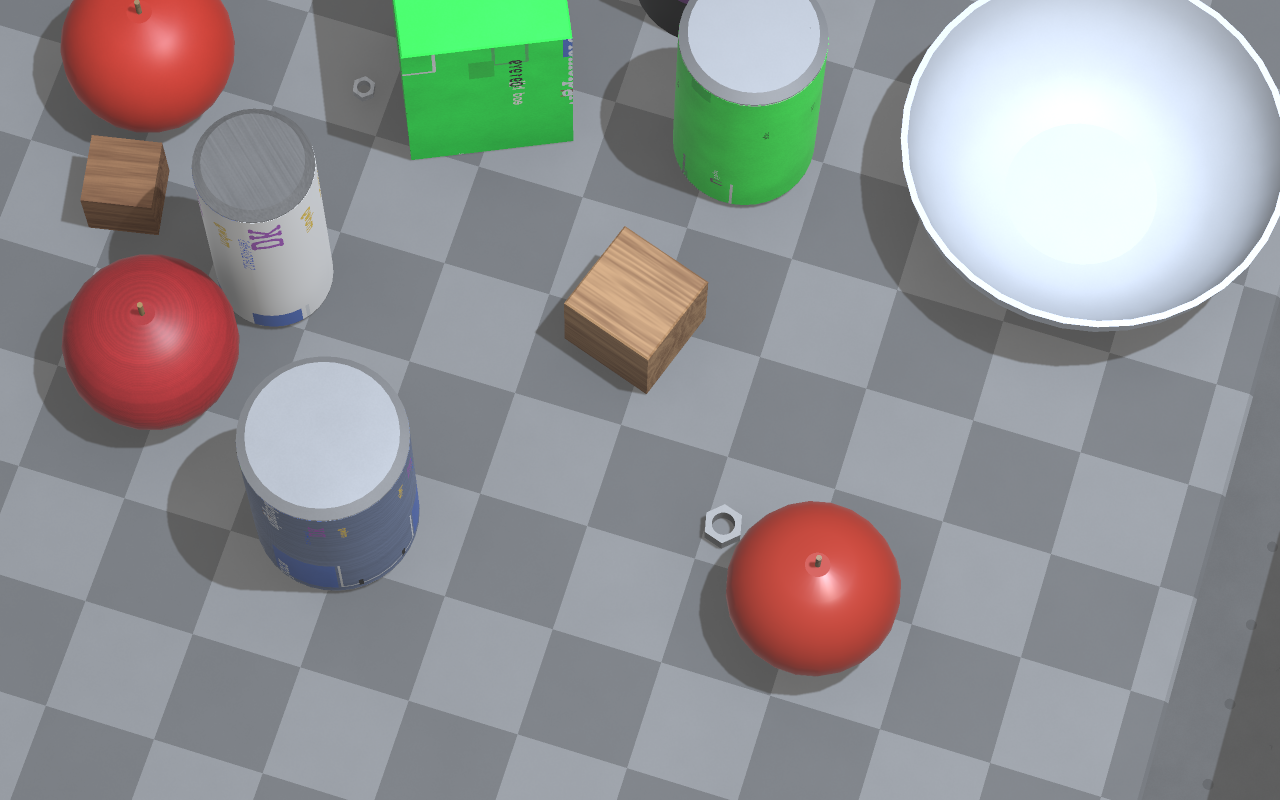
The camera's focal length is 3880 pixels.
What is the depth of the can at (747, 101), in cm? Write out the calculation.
Actual span ≈ 6.4 cm
Edges: (675, 97), (819, 105)
Span in pixels = √((819 - 675)² + (105 - 97)²) = 144 px
Distance = focal length × actual span / span in pixels = 3880 × 6.4 / 144 = 172.4 cm
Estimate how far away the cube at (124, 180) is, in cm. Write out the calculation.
Actual span ≈ 4.3 cm
Edges: (119, 230), (129, 139)
Span in pixels = √((129 - 119)² + (230 - 139)²) = 92 px
Distance = focal length × actual span / span in pixels = 3880 × 4.3 / 92 = 181.3 cm
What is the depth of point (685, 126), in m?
1.754
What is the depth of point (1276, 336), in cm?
252.4
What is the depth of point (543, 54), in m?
1.718
